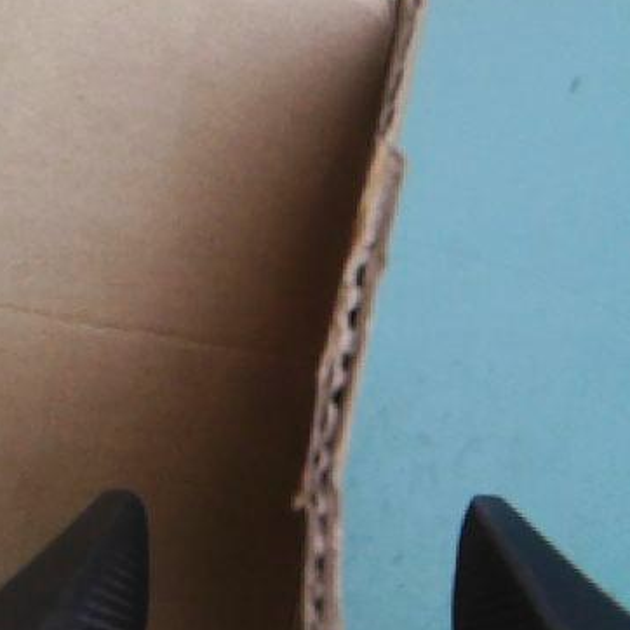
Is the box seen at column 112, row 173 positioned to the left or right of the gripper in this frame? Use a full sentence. The box seen at column 112, row 173 lies to the gripper's left.
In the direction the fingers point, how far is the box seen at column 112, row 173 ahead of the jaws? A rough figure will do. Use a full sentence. In the gripper's forward direction, the gap from the tips to the box seen at column 112, row 173 measures 7 cm.
